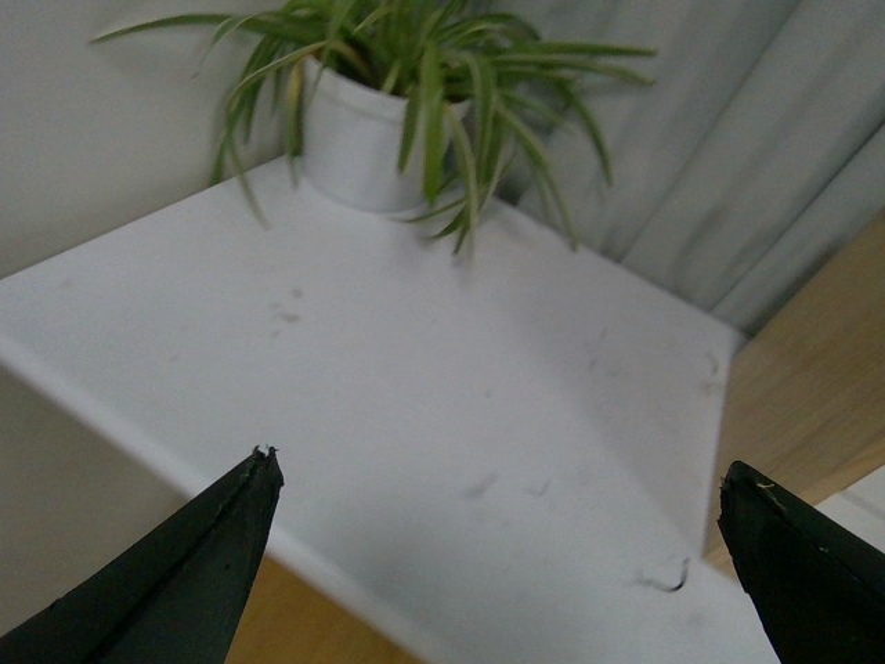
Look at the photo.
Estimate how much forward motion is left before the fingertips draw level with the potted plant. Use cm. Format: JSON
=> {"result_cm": 43.2}
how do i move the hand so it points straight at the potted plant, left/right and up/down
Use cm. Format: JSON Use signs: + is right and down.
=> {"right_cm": -1.6, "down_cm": -4.7}
